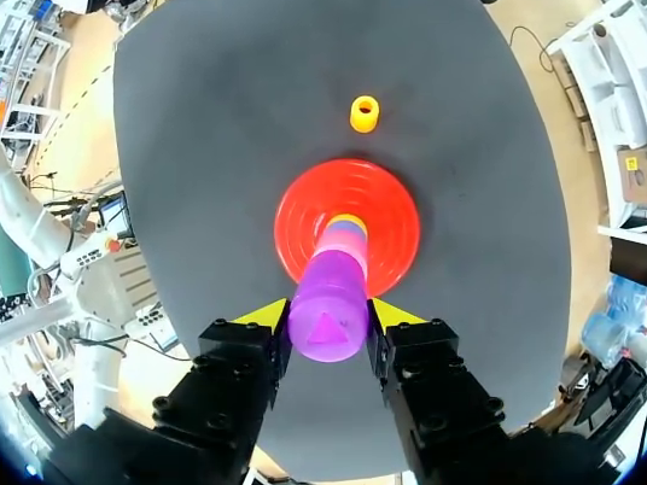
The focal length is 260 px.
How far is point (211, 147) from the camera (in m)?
0.313
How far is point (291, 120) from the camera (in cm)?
30.2
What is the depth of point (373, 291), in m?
0.288
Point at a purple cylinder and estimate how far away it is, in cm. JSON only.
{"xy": [330, 309], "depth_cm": 12.1}
